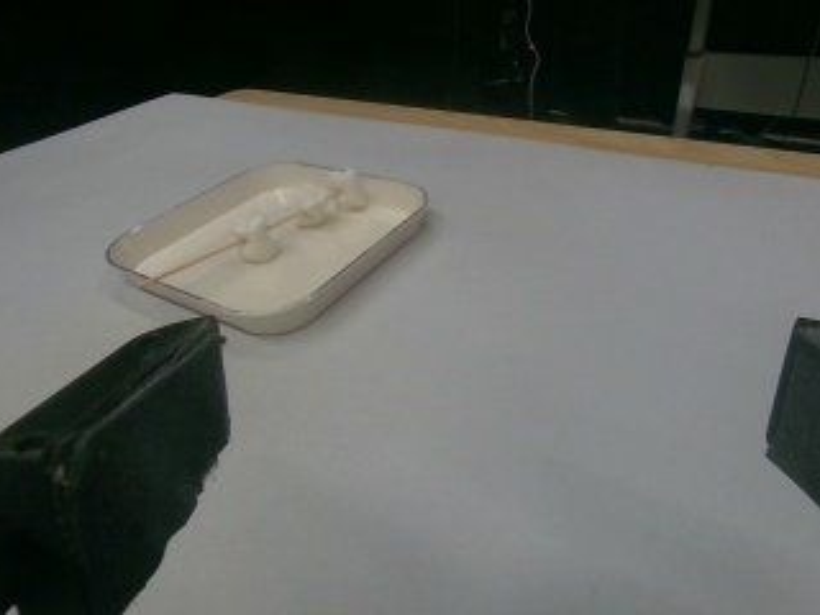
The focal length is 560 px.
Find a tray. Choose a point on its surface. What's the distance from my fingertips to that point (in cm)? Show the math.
Where the fingertips would meet: at (483, 339), depth ~ 11.2 cm
Tray: at (372, 252), depth ~ 29.7 cm
Forward = object depth - fingertip depth = 29.7 - 11.2 = 18.5 cm
Right of the fingertips ~ -4.4 cm
Down from the fingertips ~ -3.6 cm
Distance = sqrt(forward**2 + right**2 + down**2) = sqrt(18.5**2 + (-4.4)**2 + (-3.6)**2) = 19.4 cm
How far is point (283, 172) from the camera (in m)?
0.40
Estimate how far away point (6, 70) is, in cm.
78.0
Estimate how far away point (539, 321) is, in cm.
26.6
